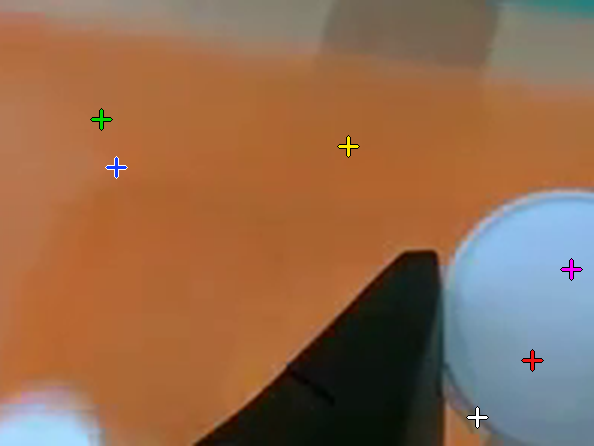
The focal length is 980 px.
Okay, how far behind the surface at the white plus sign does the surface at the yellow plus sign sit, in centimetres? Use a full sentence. Behind the surface at the white plus sign, at a greater camera distance, sits the surface at the yellow plus sign, by 12.2 centimetres.
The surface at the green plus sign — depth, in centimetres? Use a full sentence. The surface at the green plus sign sits 23.7 centimetres from the camera.
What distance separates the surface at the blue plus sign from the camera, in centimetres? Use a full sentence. The image puts the surface at the blue plus sign at a depth of 25.9 centimetres.
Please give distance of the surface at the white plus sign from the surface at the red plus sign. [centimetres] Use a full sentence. The direct distance between the surface at the white plus sign and the surface at the red plus sign works out to 0.8 centimetres.
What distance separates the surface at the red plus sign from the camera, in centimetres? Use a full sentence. Looking through the camera, the surface at the red plus sign is about 9.6 centimetres away.
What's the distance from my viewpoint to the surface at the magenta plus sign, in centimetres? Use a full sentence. The surface at the magenta plus sign lies at roughly 9.7 centimetres from the camera.
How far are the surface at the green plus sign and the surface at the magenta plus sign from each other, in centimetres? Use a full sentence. Between the surface at the green plus sign and the surface at the magenta plus sign, the distance is 16.0 centimetres.
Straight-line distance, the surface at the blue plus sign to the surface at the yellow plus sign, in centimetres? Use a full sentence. In the real scene, the surface at the blue plus sign and the surface at the yellow plus sign are separated by 6.9 centimetres, point to point.
